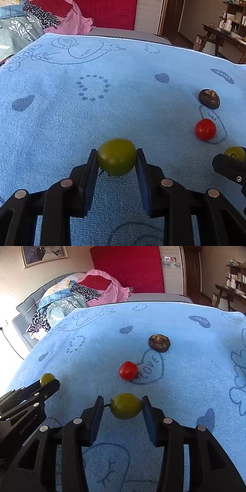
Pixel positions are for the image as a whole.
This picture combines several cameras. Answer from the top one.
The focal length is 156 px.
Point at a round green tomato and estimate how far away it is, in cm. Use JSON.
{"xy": [116, 161], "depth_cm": 10.5}
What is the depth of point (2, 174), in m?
0.116
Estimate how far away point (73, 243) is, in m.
0.088
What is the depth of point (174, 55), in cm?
38.6
